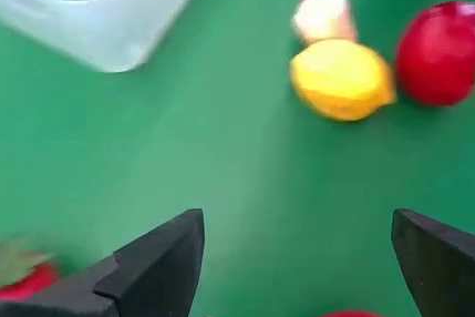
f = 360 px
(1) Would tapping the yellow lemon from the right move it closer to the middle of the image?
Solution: yes
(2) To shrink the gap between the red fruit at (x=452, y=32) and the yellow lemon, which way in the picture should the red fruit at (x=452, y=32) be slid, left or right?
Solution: left
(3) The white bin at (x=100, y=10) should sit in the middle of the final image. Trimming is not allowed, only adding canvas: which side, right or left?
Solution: left
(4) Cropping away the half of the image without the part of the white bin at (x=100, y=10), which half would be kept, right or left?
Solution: left
